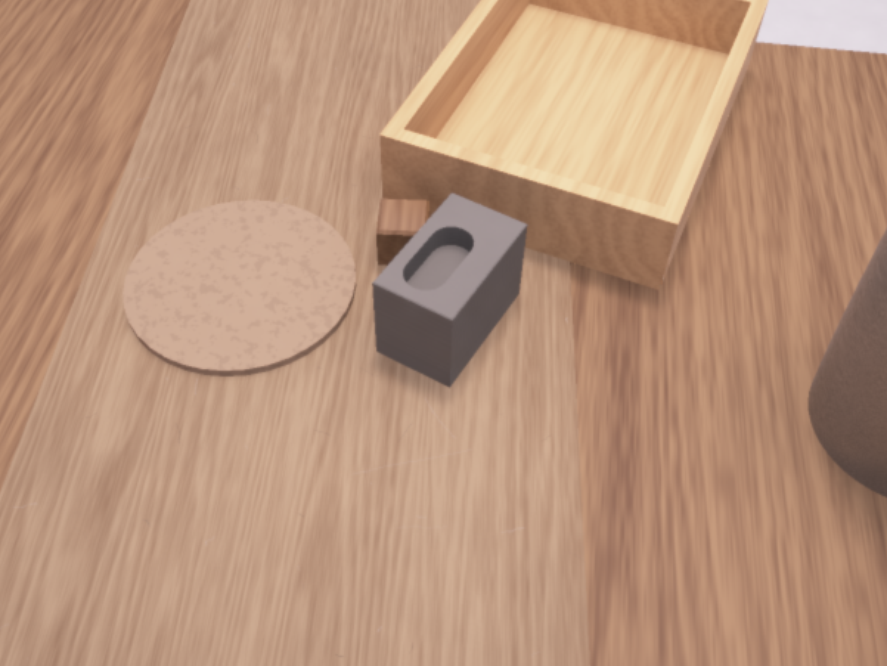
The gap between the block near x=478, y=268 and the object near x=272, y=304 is 0.021m.
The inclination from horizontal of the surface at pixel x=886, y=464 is 88°.
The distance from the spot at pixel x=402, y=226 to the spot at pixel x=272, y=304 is 0.065m.
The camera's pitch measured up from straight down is 39°.
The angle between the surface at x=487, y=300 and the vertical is 0°.
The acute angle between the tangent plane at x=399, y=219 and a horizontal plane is 0°.
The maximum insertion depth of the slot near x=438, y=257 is 0.011m.
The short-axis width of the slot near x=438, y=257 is 0.018m.
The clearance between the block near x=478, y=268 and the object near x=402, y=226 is 0.006m.
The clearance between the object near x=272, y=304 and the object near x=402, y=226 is 0.010m.
